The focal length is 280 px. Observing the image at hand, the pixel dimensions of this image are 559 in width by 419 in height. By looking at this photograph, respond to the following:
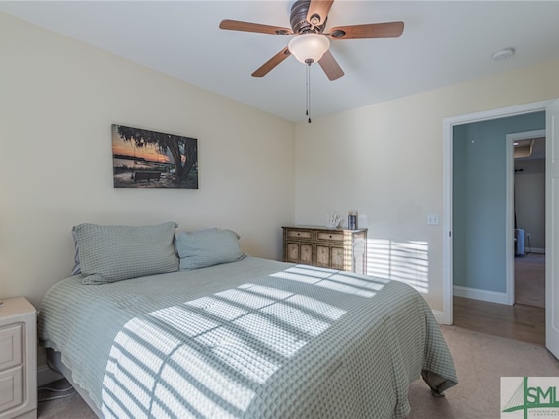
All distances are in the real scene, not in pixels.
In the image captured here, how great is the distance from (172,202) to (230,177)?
2.67 ft

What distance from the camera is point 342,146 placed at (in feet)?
12.5

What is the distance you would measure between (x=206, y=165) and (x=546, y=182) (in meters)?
3.34

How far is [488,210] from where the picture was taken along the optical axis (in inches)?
146

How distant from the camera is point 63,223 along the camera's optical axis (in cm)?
217

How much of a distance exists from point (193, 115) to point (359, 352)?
2.78 meters

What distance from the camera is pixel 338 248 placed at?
10.9 ft

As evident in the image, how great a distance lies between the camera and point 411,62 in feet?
8.10

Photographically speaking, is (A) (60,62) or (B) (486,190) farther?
(B) (486,190)

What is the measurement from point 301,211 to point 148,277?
8.60 feet

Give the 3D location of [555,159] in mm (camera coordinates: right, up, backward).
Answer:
(2343, 427, -2301)

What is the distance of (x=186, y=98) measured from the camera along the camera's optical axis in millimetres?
2949

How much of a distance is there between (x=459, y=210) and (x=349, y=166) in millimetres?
1751

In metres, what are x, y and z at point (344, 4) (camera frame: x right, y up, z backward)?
(0.42, 1.32, -1.77)

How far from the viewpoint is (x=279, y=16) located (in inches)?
74.7

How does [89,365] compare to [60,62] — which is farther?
[60,62]

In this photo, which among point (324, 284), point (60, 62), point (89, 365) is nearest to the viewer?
point (89, 365)

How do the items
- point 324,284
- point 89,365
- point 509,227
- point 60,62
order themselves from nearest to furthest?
1. point 89,365
2. point 324,284
3. point 60,62
4. point 509,227

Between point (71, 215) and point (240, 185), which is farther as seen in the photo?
point (240, 185)

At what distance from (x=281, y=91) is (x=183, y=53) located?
3.65 ft

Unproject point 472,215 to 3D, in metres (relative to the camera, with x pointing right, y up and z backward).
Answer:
(2.70, -0.08, -3.82)

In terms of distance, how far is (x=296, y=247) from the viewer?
3732 mm

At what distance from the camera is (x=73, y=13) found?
1.93 meters
